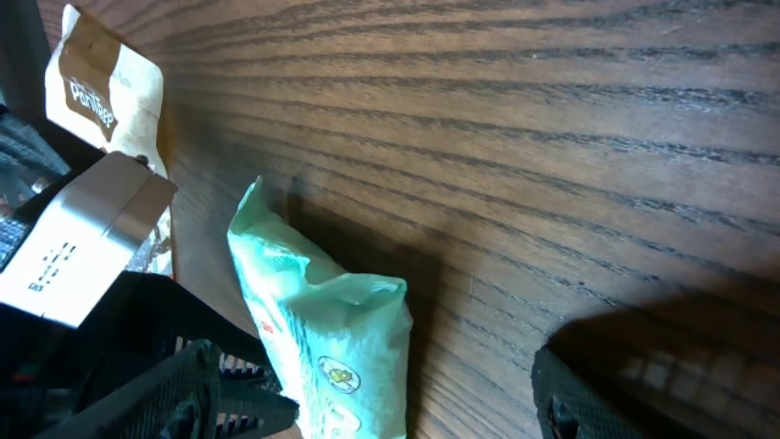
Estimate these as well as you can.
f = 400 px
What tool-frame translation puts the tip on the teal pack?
Left: 15 millimetres, up: 2 millimetres, forward: 14 millimetres
